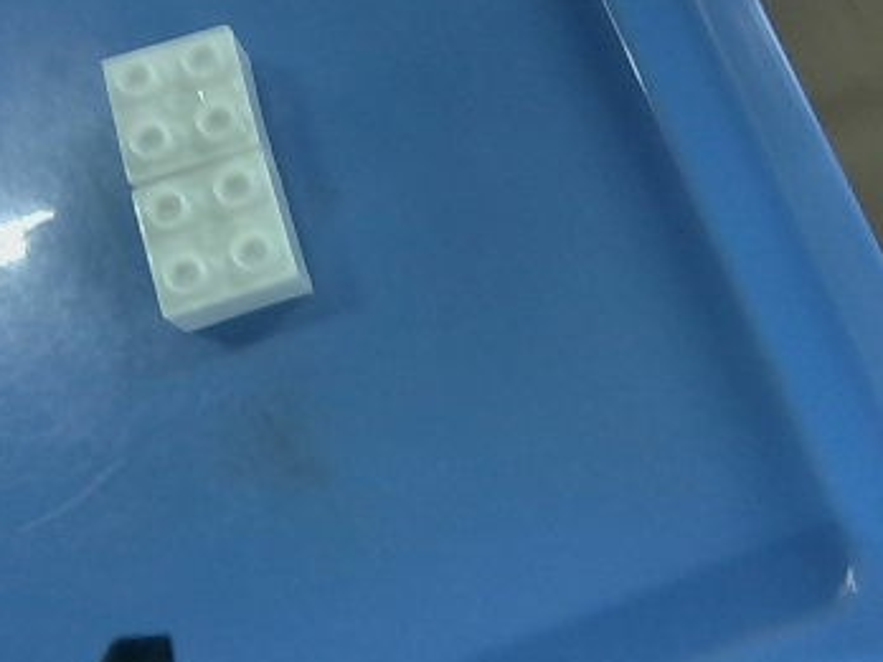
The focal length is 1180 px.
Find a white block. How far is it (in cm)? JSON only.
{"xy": [196, 155], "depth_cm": 27.0}
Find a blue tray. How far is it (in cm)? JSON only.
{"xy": [541, 531], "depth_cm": 26.3}
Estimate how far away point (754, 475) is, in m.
0.26
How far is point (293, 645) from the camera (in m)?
0.26
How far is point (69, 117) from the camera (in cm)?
29.8
